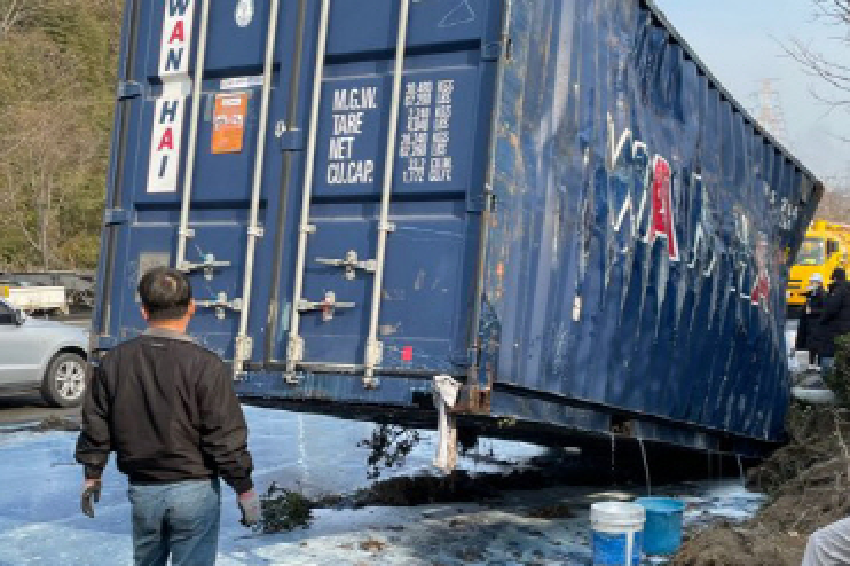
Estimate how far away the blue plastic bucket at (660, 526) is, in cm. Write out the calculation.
Endpoints: (660, 496), (660, 556)
Real size: about 33.6 cm
Size in pixels = 556 - 496 = 60 px
Focal length: about 1110 px
Distance = focal length * real size / size in pixels = 1110 * 33.6 / 60 = 621.6 cm
